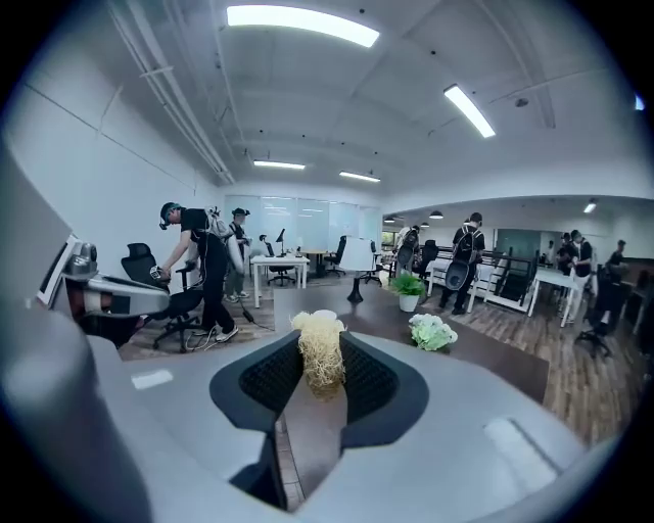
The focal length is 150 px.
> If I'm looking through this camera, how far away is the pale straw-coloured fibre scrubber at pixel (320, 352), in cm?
I'd say 9.0cm.
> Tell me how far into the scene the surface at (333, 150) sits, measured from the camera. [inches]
147.9in or so.
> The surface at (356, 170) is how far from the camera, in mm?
Estimated at 4630mm.
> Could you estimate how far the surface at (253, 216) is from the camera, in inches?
About 168.7in from the camera.
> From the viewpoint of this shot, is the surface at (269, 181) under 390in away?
Yes
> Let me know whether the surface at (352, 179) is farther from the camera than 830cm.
No
